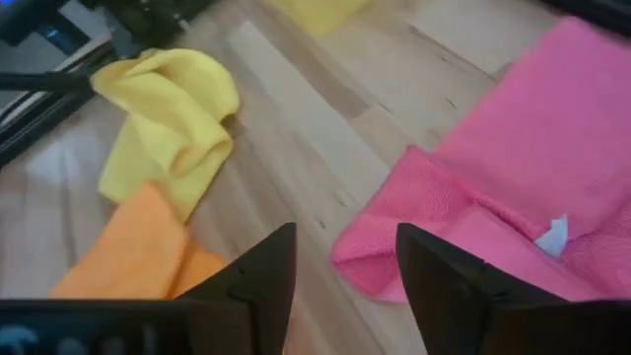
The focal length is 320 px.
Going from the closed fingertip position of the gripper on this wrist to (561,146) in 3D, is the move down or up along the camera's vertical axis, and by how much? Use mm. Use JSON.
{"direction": "up", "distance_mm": 45}

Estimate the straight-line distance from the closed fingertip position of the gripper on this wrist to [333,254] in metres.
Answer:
0.170

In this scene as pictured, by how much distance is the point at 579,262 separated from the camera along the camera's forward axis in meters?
0.218

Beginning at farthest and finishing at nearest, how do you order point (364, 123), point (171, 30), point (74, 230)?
1. point (171, 30)
2. point (74, 230)
3. point (364, 123)

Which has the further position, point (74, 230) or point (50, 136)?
point (50, 136)

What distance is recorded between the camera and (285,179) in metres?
0.333

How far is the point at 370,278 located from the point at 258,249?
0.626 ft

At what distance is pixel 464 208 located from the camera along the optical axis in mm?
247

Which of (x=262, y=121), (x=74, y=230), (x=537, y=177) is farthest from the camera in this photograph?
(x=74, y=230)

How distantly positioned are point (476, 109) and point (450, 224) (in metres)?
0.116

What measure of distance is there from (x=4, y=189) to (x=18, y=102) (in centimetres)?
17.9

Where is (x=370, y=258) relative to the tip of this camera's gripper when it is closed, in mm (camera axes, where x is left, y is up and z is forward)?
(-33, -45, 149)

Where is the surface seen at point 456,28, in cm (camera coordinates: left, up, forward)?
(-15.1, 16.3, 34.1)

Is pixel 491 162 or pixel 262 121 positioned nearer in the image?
pixel 491 162

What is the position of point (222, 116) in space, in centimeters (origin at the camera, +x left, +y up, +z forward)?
(11.5, 7.7, 39.2)

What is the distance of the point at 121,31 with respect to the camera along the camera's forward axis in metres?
0.546

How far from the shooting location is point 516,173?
25.7cm

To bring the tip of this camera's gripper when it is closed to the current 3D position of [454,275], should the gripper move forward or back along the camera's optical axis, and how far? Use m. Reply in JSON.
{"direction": "back", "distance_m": 0.040}

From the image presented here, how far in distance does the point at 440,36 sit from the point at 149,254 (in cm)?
39.0

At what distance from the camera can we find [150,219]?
35.7 centimetres

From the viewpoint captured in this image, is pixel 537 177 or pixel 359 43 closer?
pixel 537 177

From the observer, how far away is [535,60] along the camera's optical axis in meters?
0.283

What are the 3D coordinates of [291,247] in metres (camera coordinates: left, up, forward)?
(0.007, -0.019, 0.091)

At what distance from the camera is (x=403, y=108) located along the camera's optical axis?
0.321 metres

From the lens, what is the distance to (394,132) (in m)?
0.314

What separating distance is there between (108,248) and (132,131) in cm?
15.7

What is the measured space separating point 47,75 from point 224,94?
1.067 feet
